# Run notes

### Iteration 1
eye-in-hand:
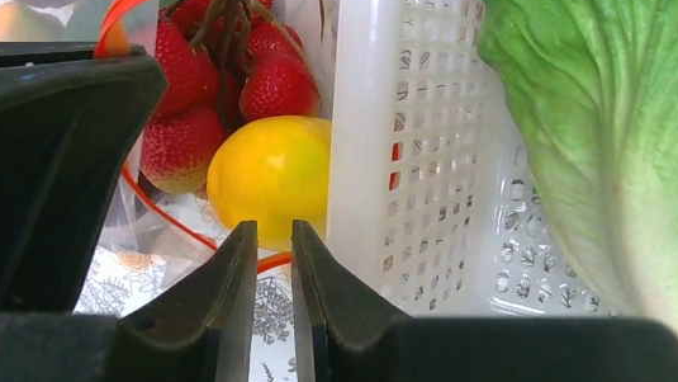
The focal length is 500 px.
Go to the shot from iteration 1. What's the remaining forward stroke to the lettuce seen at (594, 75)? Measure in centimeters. 3.2 cm along the approach axis.

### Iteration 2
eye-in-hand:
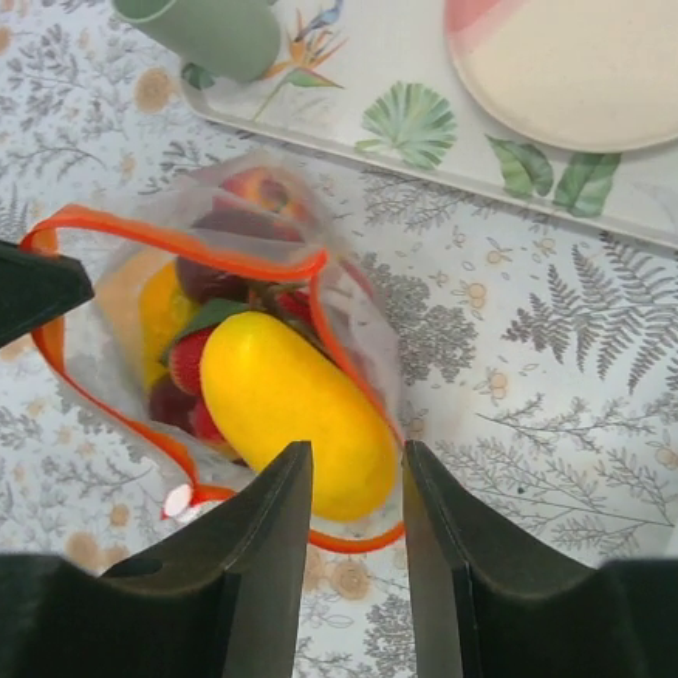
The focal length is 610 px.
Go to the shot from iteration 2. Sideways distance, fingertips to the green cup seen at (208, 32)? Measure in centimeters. For the green cup seen at (208, 32): 10.2 cm to the left.
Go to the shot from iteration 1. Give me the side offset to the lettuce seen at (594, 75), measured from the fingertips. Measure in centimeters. Roughly 9.4 cm to the right.
